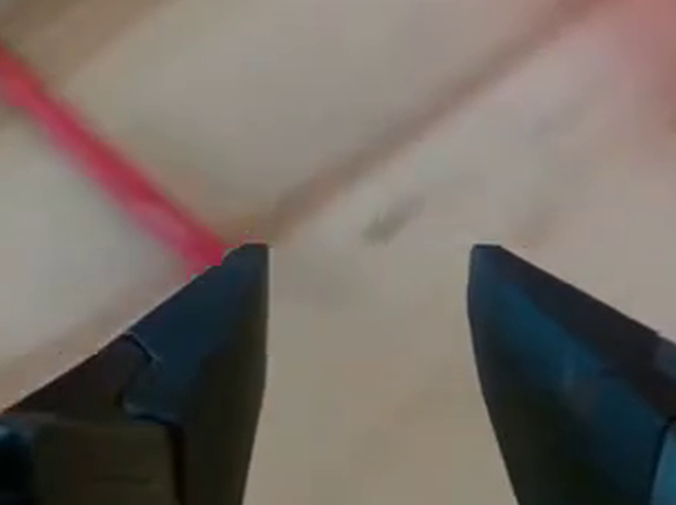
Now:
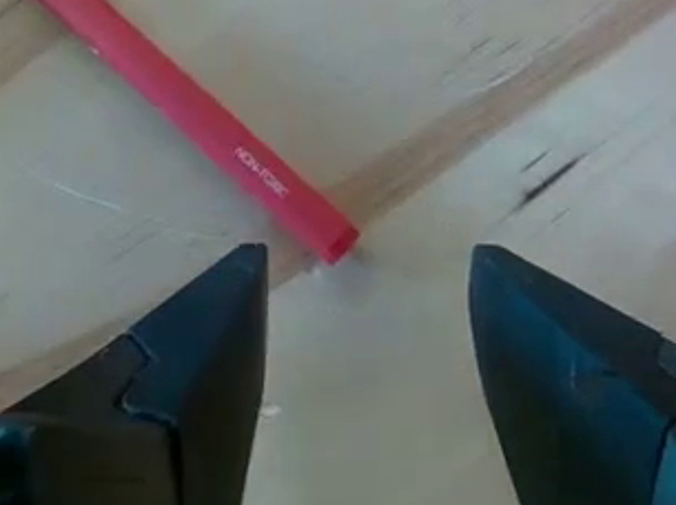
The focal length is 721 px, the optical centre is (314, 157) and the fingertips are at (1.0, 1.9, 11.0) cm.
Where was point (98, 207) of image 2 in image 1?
[42, 251]
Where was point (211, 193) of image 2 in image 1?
[124, 239]
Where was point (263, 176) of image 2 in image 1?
[168, 224]
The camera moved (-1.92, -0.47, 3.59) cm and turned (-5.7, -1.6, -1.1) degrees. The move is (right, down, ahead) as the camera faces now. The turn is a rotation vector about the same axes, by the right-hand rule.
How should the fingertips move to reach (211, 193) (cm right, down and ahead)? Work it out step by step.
Match in image 1: (124, 239)
Lens distortion: small
With the camera's turn undone = (124, 239) rotated by (5.7, 1.6, 1.1) degrees = (146, 163)
Shift in x = 146 - 211 = -65 px
Pixels from centre = 146 - 314 = -168 px
Depth = (focal length · move right - pixels from centre · move ahead) / shift = (721 · (-1.92) - (-168) · 3.59) / (-65) = (-1384.32 - (-603.12)) / (-65) = -781.2 / (-65) = 12.0 cm
Right of the camera = (x - centre x) · depth / focal length = (211 - 314) · 12.0 / 721 = -1.7 cm
Down from the camera = (y - centre y) · depth / focal length = (193 - 157) · 12.0 / 721 = 0.6 cm
Offset = (right, down, depth) - fingertips = (-1.7, 0.6, 12.0) - (1.0, 1.9, 11.0) = (-2.7, -1.3, 1.0) cm
If I closed now, would that point be between the fingertips? maybe
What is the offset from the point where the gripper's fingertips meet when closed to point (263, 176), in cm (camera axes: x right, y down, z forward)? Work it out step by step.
Match in image 1: (168, 224)
Lens distortion: small
With the camera's turn undone = (168, 224) rotated by (5.7, 1.6, 1.1) degrees = (189, 149)
Shift in x = 189 - 263 = -74 px
Pixels from centre = 189 - 314 = -125 px
Depth = (focal length · move right - pixels from centre · move ahead) / shift = (721 · (-1.92) - (-125) · 3.59) / (-74) = (-1384.32 - (-448.75)) / (-74) = -935.57 / (-74) = 12.6 cm
Right of the camera = (x - centre x) · depth / focal length = (263 - 314) · 12.6 / 721 = -0.9 cm
Down from the camera = (y - centre y) · depth / focal length = (176 - 157) · 12.6 / 721 = 0.3 cm
Offset = (right, down, depth) - fingertips = (-0.9, 0.3, 12.6) - (1.0, 1.9, 11.0) = (-1.9, -1.6, 1.6) cm
If I closed now, would that point be between the fingertips? no
